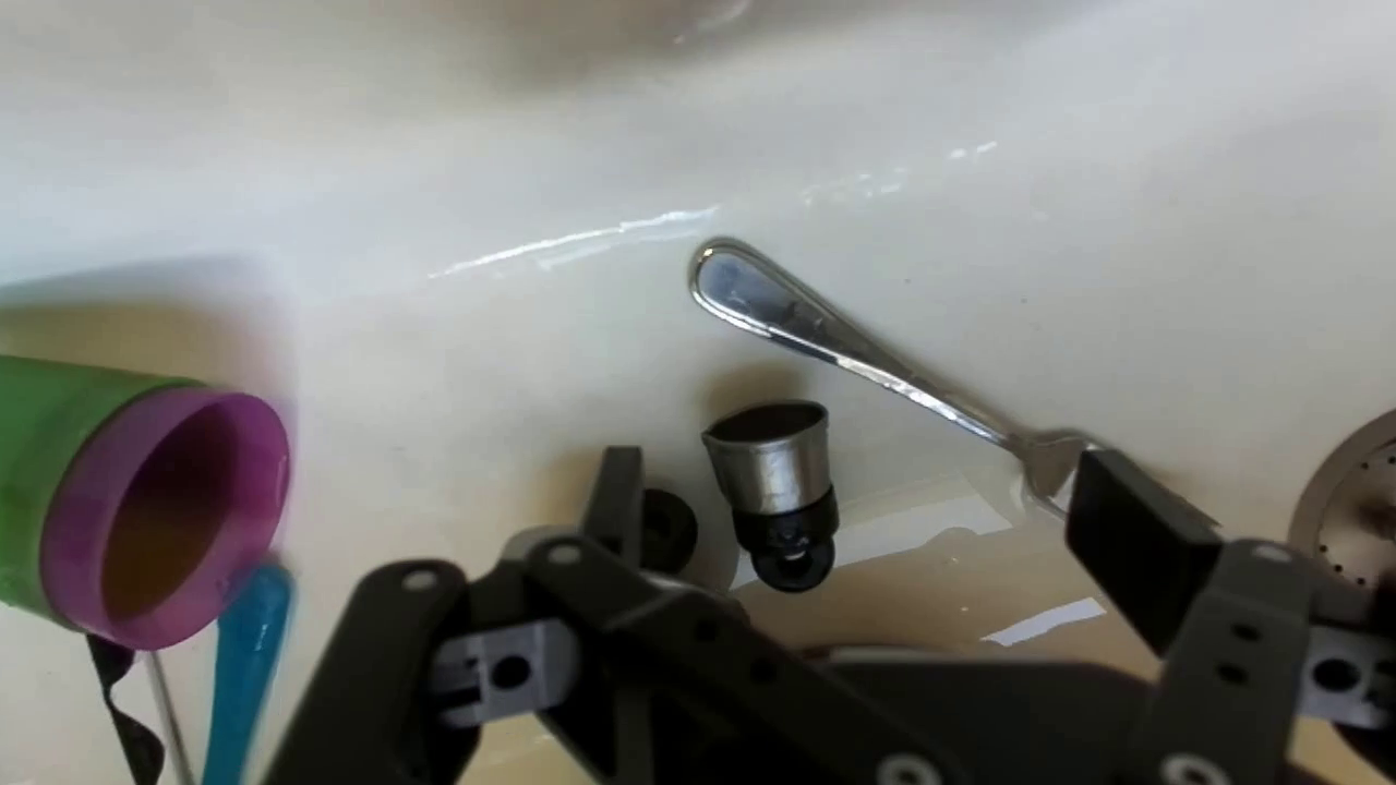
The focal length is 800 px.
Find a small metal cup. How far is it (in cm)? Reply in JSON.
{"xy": [769, 462], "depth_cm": 25.3}
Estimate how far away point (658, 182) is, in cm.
26.5
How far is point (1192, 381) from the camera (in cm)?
28.6
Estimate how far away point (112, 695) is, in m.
0.29
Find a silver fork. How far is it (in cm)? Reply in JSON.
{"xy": [874, 369], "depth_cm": 27.8}
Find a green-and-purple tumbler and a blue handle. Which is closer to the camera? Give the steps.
Green-and-purple tumbler: pixel (81, 529), depth ≈ 20.5 cm
Blue handle: pixel (249, 665), depth ≈ 29.1 cm
Compare the depths: 20.5 < 29.1
Closer: green-and-purple tumbler
